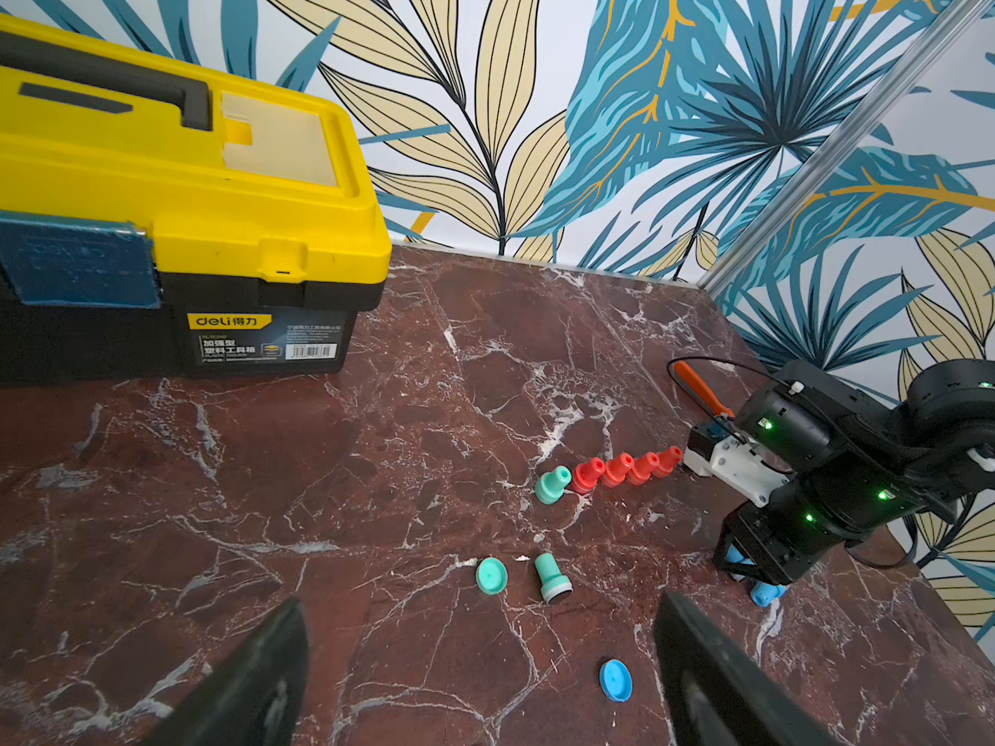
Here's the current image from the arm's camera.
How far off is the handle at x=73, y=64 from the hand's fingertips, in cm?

38 cm, roughly.

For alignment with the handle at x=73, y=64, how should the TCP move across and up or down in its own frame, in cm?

Aligning the claw with the handle at x=73, y=64 in the gripper's frame takes 26 cm to the left and 13 cm up.

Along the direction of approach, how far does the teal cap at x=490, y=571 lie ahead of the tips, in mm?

Looks like 187 mm.

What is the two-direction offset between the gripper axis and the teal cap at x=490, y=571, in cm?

Go 1 cm to the right and 22 cm down.

